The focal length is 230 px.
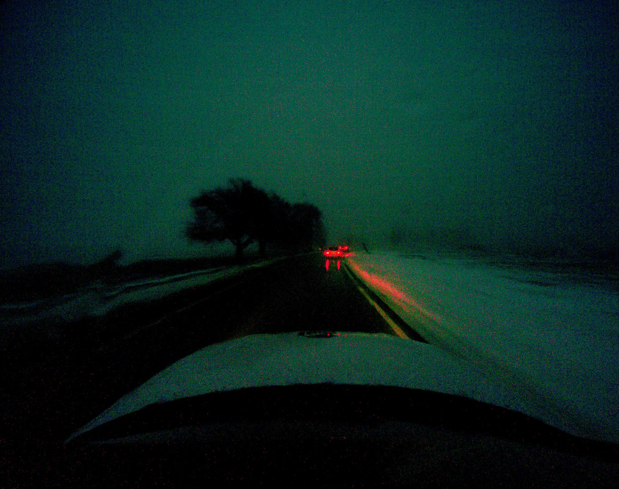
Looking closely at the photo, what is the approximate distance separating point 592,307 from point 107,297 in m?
13.0

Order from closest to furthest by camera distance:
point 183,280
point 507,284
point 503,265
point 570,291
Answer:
1. point 570,291
2. point 507,284
3. point 183,280
4. point 503,265

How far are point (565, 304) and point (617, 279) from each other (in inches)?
281

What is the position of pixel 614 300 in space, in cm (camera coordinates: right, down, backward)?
(826, 154, -635)

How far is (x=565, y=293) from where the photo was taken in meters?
7.25

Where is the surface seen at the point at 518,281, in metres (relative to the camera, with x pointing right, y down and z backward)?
(8.31, 1.55, -9.41)

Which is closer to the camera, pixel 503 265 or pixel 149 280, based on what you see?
pixel 149 280

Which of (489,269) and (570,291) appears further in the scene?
(489,269)

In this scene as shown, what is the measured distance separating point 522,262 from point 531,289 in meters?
12.9

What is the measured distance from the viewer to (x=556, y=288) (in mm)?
8050

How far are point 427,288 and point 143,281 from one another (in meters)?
13.6

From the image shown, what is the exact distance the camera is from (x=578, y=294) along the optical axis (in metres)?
7.08

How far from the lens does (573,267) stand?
13.8m

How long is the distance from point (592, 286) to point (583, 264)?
10.1 metres

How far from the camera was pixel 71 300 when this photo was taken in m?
7.19

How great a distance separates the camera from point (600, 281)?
30.1 ft

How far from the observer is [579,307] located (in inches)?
228

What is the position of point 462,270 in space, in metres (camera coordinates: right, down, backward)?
(8.81, 1.58, -13.76)

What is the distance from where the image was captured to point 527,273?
472 inches

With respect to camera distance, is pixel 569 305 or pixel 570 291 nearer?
pixel 569 305

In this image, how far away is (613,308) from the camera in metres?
5.66

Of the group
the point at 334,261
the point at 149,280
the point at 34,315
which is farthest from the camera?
the point at 334,261

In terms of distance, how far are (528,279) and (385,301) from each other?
820cm
